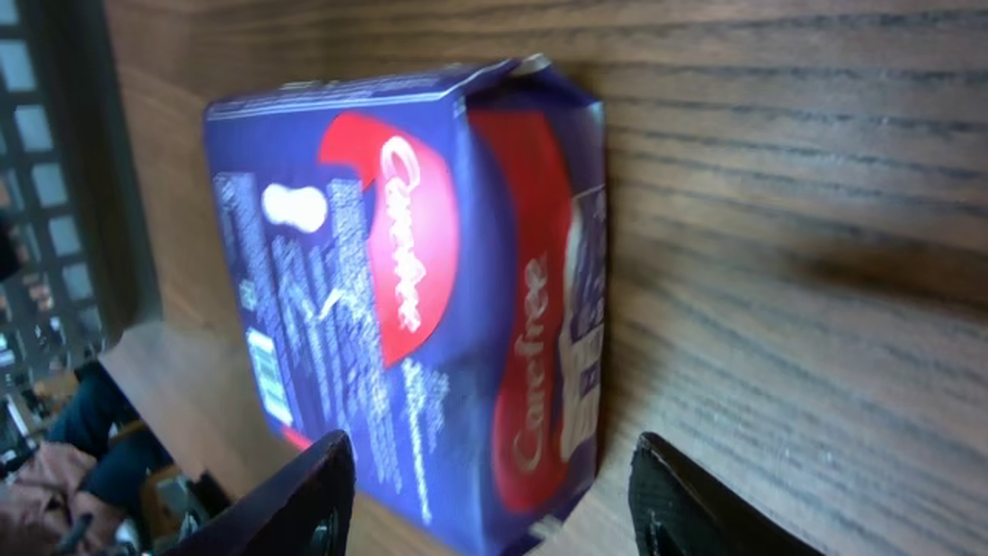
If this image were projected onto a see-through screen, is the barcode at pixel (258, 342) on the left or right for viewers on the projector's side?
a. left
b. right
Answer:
a. left
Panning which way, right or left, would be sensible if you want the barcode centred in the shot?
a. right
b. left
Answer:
b. left
